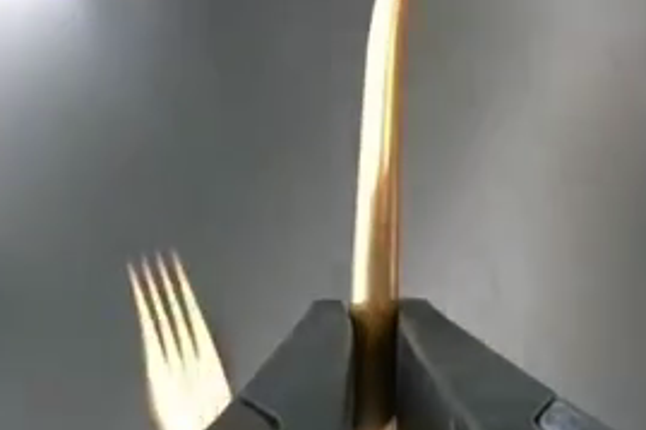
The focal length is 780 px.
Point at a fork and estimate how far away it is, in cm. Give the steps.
Location: (183, 371)
Endpoints: (145, 361), (213, 338)
Span in pixels = √((213 − 145)² + (361 − 338)²) = 72 px
True span ≈ 2.8 cm
Depth = focal length × true span ÷ span in pixels = 780 × 2.8 ÷ 72 = 30.3 cm
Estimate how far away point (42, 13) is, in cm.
41.8
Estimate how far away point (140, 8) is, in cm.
39.5
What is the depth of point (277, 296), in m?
0.29
